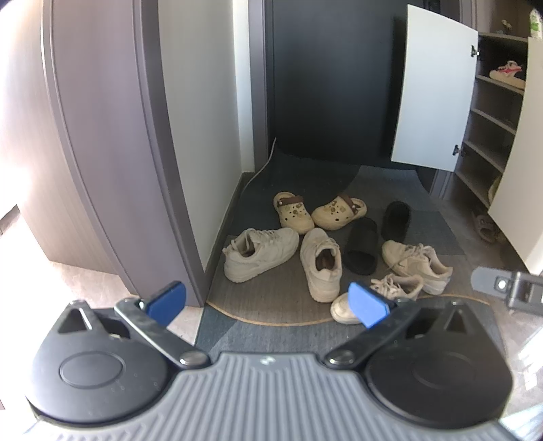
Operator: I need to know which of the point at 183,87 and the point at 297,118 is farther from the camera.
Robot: point at 297,118
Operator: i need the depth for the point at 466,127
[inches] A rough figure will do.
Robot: 36
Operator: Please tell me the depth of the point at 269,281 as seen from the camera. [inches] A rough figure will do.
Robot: 31
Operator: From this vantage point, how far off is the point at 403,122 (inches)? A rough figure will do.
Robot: 39
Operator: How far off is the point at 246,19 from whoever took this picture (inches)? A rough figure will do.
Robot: 31
